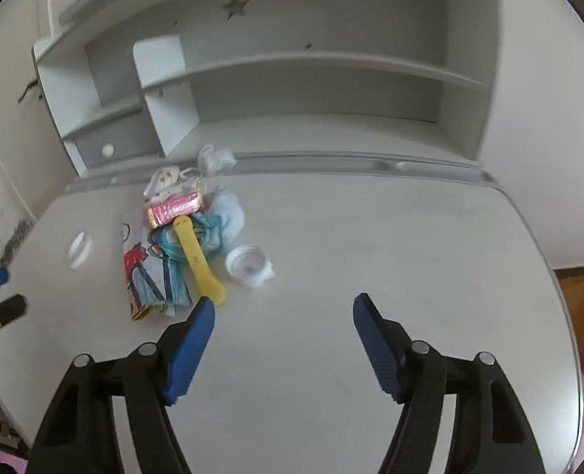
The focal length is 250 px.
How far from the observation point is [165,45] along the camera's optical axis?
0.273 m

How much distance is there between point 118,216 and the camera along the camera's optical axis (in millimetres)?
258

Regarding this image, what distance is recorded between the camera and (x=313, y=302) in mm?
169

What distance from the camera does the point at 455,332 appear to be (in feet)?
0.454

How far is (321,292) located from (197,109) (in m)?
0.438

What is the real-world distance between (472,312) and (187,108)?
51.0 cm

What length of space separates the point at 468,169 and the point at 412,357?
32.4cm

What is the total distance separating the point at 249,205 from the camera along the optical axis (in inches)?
9.64

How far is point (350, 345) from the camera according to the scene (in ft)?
0.477

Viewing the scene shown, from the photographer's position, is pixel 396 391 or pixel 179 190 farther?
pixel 179 190

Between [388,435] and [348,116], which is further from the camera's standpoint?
[348,116]

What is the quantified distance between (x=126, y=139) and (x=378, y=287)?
1.456 feet

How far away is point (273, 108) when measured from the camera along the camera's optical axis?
1.361 feet

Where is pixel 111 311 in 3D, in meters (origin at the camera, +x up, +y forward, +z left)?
(-0.066, 0.167, 0.160)

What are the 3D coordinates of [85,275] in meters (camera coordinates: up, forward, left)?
(-0.042, 0.195, 0.224)

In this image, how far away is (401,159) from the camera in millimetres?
291

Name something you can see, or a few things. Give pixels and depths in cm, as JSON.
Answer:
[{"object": "yellow strip", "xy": [199, 261], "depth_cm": 17.5}]

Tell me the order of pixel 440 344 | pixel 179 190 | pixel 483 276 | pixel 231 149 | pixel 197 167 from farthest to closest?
pixel 231 149 → pixel 197 167 → pixel 179 190 → pixel 483 276 → pixel 440 344
